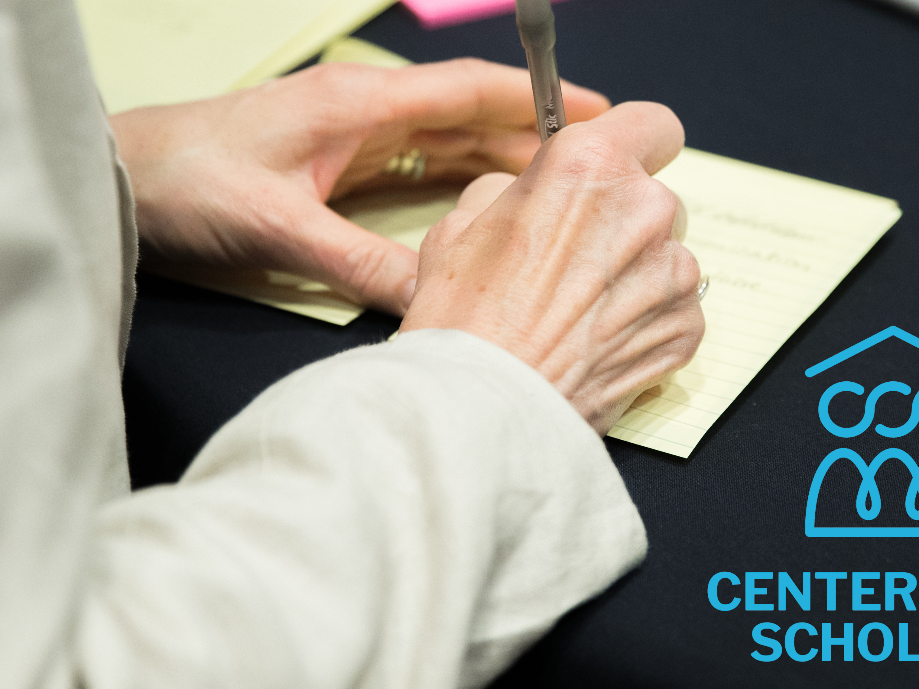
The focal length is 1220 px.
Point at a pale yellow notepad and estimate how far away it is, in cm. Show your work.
Position in the image: (730, 243)
Edges: (154, 270), (842, 276)
Apparent span = √((842 - 154)² + (276 - 270)²) = 688 px
Actual span ≈ 22.0 cm
Distance from the camera = focal length · actual span / apparent span = 1220 · 22.0 / 688 = 39.0 cm
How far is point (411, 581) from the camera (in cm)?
26.6
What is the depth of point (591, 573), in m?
0.294
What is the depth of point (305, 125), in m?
0.384
